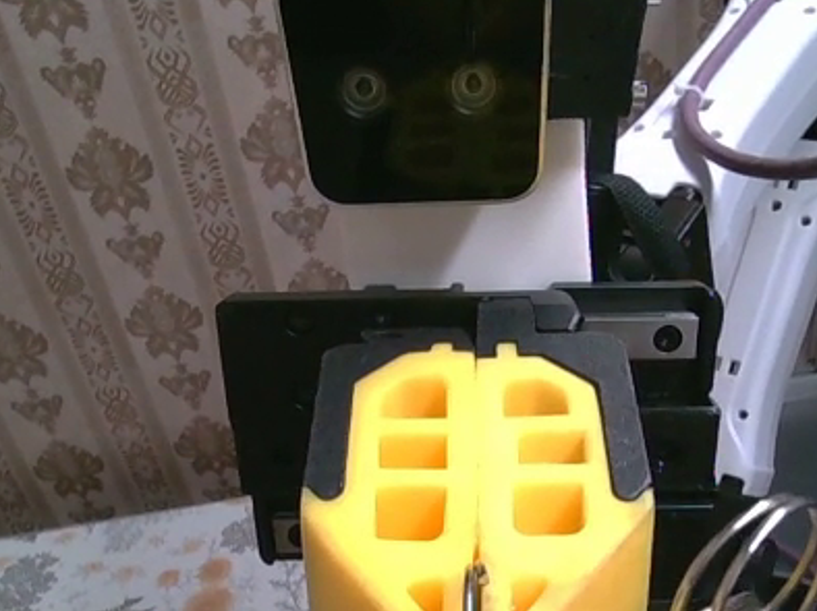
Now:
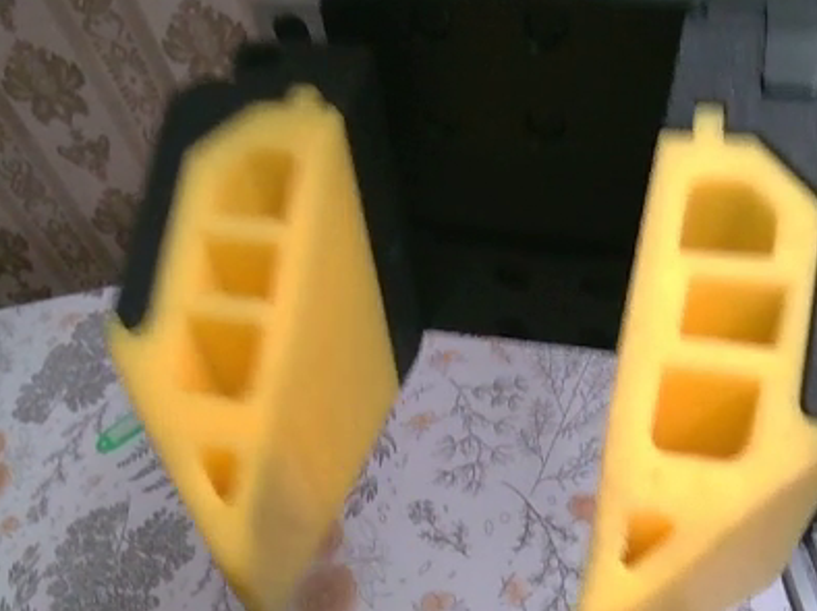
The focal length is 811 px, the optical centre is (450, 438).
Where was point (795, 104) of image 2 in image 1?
moved
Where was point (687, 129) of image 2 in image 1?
moved
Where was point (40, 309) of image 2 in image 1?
out of view
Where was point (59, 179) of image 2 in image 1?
[7, 430]
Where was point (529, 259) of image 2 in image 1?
moved
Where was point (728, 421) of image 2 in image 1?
moved
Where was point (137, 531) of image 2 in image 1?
out of view
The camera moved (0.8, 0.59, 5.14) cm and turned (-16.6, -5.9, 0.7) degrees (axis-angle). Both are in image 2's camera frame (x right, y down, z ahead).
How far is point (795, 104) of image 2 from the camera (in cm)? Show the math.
In image 1: it moved, so can't triangulate
Estimated depth: about 9.6 cm
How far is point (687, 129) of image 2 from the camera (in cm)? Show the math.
In image 1: it moved, so can't triangulate
Estimated depth: about 9.7 cm
